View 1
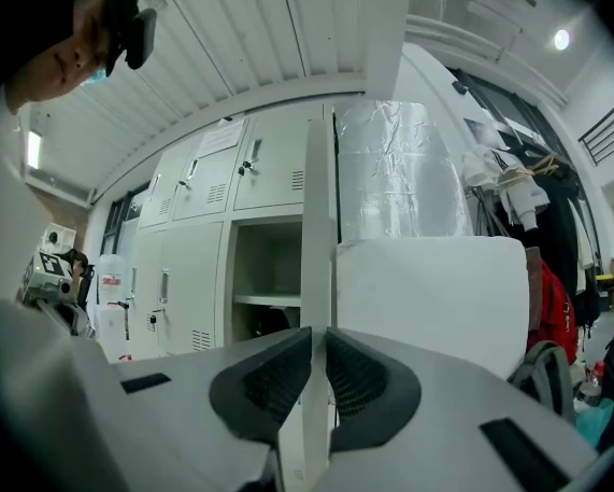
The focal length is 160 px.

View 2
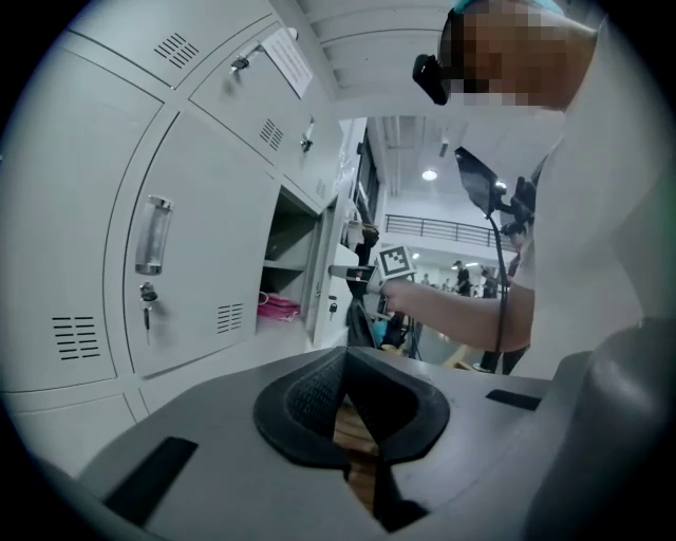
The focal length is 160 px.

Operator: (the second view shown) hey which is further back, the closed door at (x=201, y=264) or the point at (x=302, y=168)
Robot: the point at (x=302, y=168)
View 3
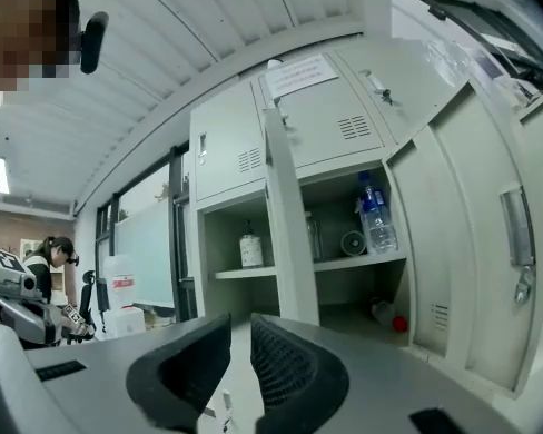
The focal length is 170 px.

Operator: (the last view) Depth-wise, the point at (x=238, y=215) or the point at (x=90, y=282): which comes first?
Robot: the point at (x=238, y=215)
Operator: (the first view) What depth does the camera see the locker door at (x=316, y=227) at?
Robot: 11.4 centimetres
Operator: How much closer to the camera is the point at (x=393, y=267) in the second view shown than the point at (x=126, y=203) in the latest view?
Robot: 200.8 centimetres
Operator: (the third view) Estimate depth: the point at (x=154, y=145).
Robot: 178.2 centimetres
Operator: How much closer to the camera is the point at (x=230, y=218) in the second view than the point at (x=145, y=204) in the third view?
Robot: 178.2 centimetres
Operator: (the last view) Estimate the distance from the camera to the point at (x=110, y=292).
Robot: 99.7 centimetres
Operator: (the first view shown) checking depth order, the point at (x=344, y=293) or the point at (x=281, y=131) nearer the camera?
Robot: the point at (x=344, y=293)
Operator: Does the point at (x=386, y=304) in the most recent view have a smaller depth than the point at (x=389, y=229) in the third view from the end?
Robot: nope
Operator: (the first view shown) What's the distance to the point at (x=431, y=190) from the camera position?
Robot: 35.5 centimetres
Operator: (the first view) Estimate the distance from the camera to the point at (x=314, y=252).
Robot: 11.1 centimetres
